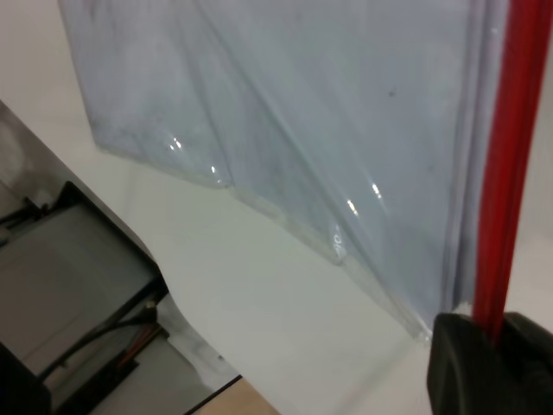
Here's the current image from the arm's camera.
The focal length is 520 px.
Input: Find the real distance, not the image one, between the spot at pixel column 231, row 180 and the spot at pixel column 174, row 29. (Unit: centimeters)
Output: About 6.9 cm.
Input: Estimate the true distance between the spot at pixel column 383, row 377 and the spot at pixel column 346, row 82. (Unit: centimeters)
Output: About 14.8 cm.
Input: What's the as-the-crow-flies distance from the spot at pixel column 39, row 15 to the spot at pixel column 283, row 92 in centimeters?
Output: About 12.8 cm.
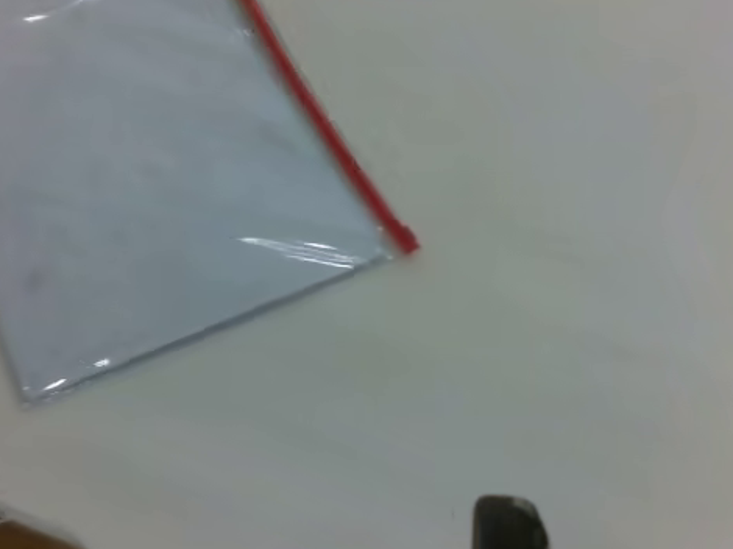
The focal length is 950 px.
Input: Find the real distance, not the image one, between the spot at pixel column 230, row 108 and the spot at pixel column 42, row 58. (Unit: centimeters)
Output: About 12.5 cm.
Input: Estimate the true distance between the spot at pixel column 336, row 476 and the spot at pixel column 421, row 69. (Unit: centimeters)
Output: About 29.3 cm.
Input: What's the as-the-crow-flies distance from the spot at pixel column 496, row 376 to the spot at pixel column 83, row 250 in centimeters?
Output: About 24.4 cm.
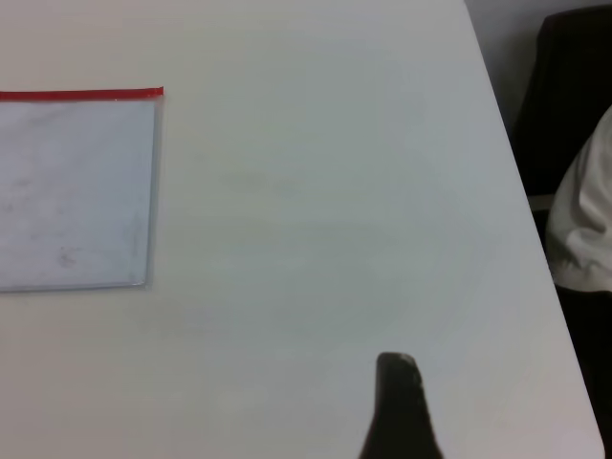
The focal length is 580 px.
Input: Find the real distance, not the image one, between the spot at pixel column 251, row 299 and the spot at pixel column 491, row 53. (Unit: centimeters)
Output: About 66.1 cm.
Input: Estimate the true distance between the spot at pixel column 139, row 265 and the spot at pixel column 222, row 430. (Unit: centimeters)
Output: About 16.2 cm.
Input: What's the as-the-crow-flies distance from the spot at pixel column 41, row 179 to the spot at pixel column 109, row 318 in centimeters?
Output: About 16.2 cm.
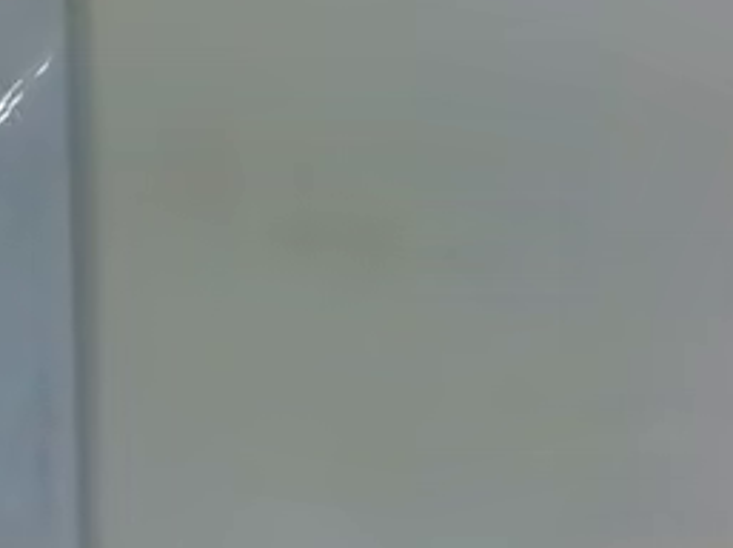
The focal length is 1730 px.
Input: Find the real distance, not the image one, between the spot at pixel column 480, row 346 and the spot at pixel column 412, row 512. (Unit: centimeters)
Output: About 5.5 cm.
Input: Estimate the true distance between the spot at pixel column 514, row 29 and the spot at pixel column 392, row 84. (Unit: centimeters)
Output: About 4.3 cm.
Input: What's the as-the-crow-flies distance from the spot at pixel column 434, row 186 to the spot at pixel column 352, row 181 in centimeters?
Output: About 2.6 cm.
